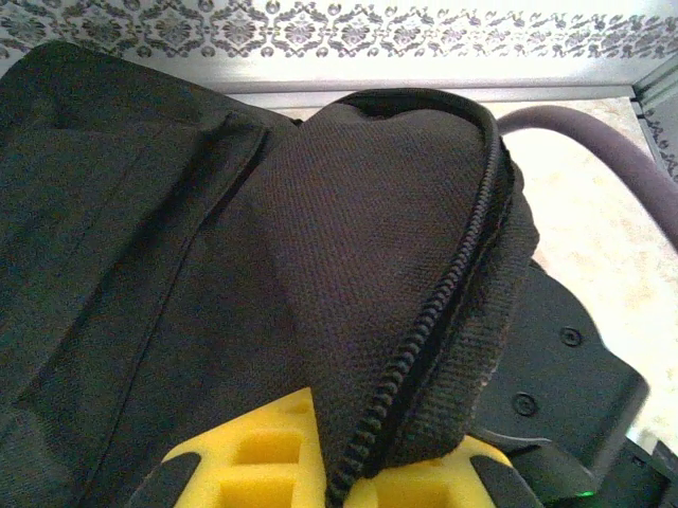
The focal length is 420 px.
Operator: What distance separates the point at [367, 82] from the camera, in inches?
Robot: It's 20.0 in away.
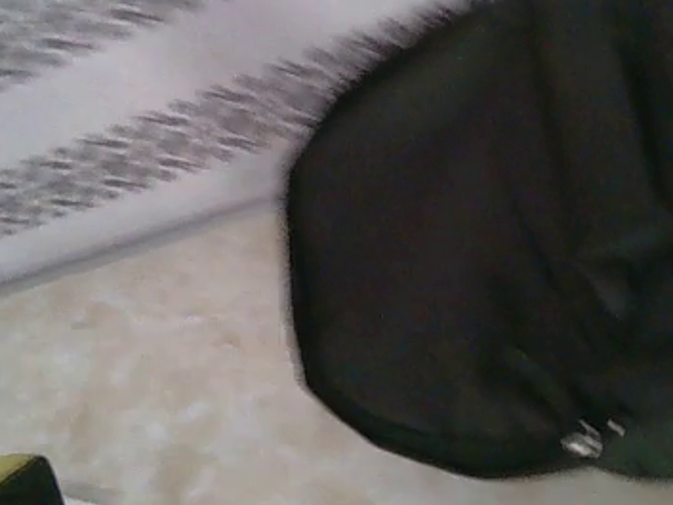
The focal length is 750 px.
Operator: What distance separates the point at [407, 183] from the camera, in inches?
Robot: It's 17.3 in away.
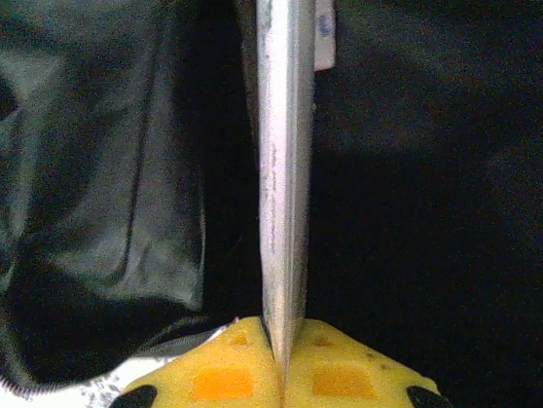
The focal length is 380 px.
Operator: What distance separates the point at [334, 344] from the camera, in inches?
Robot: It's 3.1 in away.
